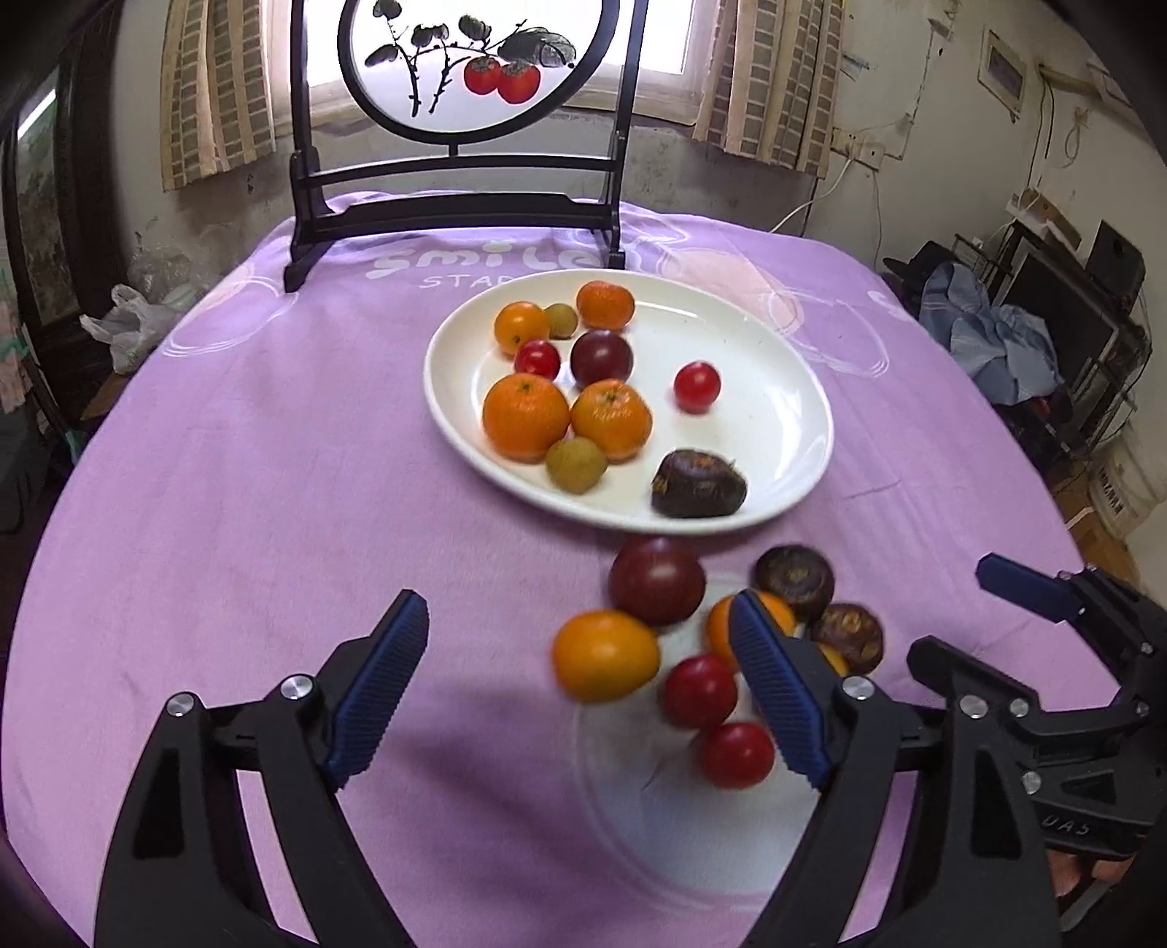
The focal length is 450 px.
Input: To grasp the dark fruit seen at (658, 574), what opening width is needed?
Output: 4.0 cm
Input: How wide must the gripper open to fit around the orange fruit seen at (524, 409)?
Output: 4.3 cm
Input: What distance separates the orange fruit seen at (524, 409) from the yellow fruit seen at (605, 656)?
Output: 12.0 cm
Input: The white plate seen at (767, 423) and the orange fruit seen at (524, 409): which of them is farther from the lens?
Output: the white plate
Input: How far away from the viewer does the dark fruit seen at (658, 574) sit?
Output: 17.1 cm
